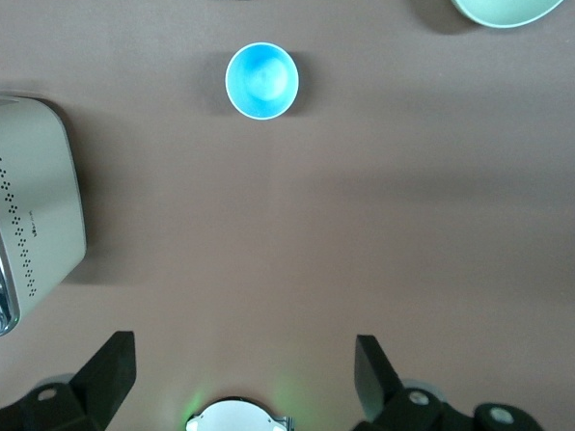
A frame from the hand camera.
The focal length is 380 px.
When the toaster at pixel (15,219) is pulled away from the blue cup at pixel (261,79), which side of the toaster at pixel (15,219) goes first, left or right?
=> left
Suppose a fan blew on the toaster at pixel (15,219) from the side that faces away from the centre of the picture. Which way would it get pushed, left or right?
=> right
